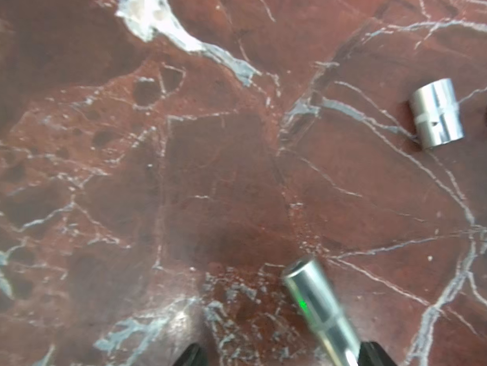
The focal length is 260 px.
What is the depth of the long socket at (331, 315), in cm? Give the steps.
Physical size ≈ 1.4 cm
Opposite edges: (310, 328), (343, 309)
Size in the image = √((343 - 310)² + (328 - 309)²) = 38 px
Distance = focal length × physical size / size in the image = 260 × 1.4 / 38 = 9.6 cm
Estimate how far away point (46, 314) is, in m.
0.103
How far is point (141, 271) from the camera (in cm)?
10.5
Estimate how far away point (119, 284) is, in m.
0.104
